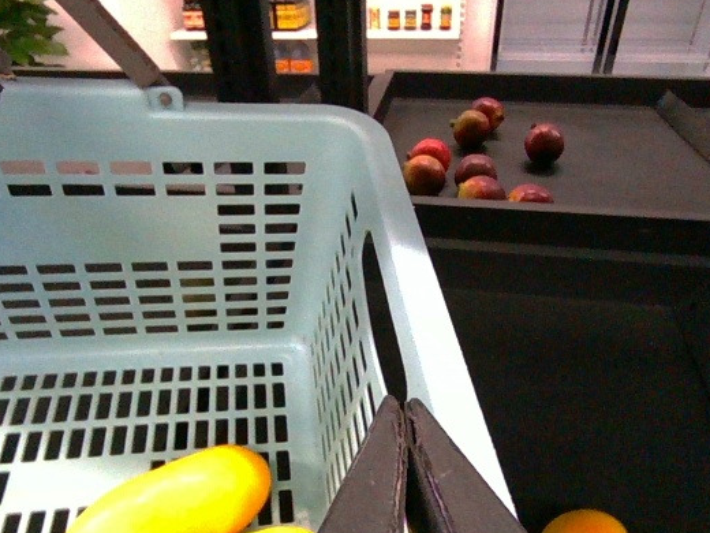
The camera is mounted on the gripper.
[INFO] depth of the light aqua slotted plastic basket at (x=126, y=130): 30.6 centimetres
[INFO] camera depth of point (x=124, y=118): 30.2 centimetres
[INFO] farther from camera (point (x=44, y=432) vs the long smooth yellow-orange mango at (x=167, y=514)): point (x=44, y=432)
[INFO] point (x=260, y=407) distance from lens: 39.3 centimetres
